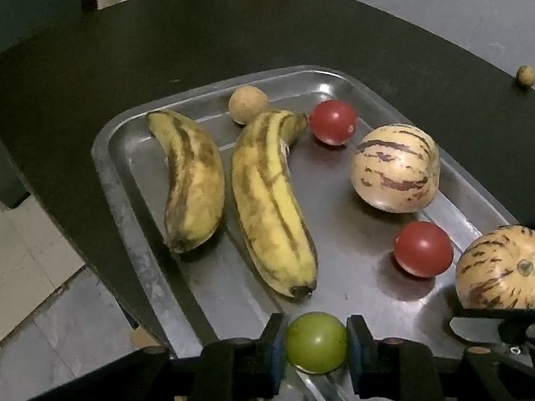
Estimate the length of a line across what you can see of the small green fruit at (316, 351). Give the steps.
Physical size ≈ 2.5 cm
Opposite edges: (316, 311), (316, 375)
Size in pixels = 375 - 311 = 64 px
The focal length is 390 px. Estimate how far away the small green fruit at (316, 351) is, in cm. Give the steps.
Depth = focal length · physical size / size in pixels = 390 · 2.5 / 64 = 15.2 cm
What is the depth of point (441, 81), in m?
0.361
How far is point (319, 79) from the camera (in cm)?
29.7
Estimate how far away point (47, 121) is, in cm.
23.3
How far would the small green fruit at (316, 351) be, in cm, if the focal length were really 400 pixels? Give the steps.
Depth = focal length · physical size / size in pixels = 400 · 2.5 / 64 = 15.6 cm
